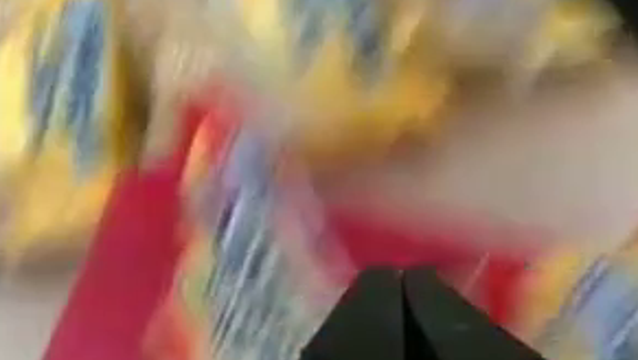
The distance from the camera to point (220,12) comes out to 27.4 cm.
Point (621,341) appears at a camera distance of 16.4 cm.
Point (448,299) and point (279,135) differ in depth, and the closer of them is point (448,299).
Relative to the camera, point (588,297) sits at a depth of 16.9 cm.
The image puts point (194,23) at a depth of 27.4 cm.
